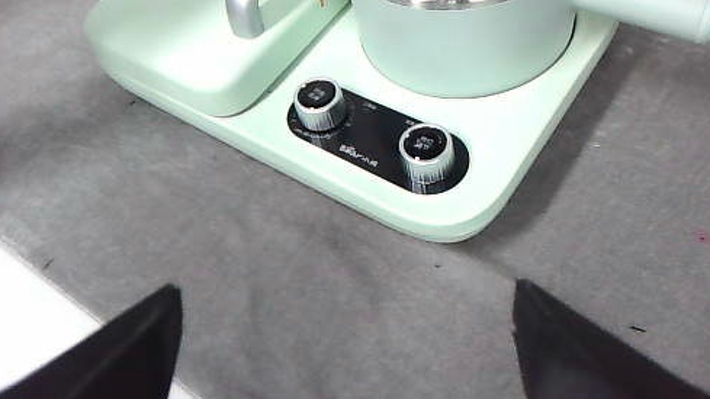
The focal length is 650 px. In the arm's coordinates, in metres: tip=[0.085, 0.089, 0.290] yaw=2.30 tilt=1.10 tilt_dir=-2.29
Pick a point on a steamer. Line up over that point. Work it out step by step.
Steamer: pixel (463, 35)
Going straight down, the gripper lands: below the picture
Offset right in the picture ≈ 0.037 m
Offset up in the picture ≈ 0.254 m
Picture right, in the arm's axes = (cos(yaw), sin(yaw)) = (cos(2.30), sin(2.30)) = (-0.666, 0.746)
Picture up, in the arm's axes = (-sin(yaw), cos(yaw)) = (-0.746, -0.666)
Move = offset right × picture right + offset up × picture up = 0.037 × (-0.666, 0.746) + 0.254 × (-0.746, -0.666) = (-0.214, -0.142) m
New position = tip + move = (0.085, 0.089) + (-0.214, -0.142) = (-0.129, -0.053) m
Distance to move = √((-0.214)² + (-0.142)²) = 0.257 m
Lined up before the move (within 0.02 m)? 0.257 ≥ 0.02, so no
